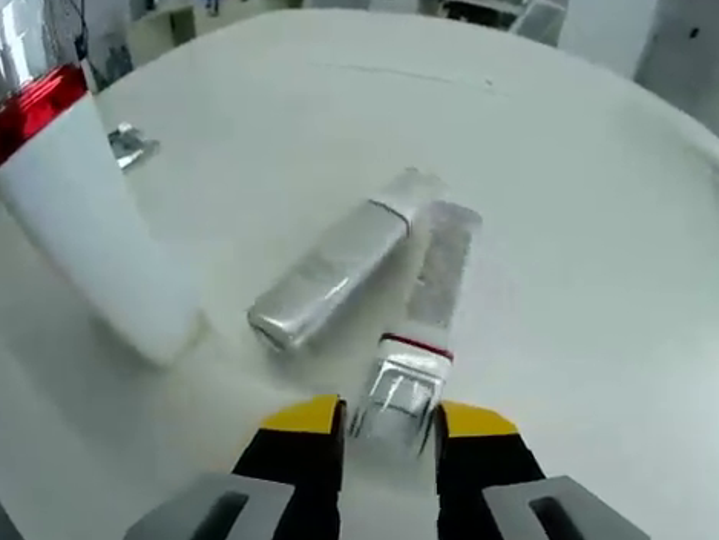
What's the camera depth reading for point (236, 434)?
Close to 11.7 centimetres.
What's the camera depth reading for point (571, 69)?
Close to 48.9 centimetres.
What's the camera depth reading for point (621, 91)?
Close to 46.6 centimetres.
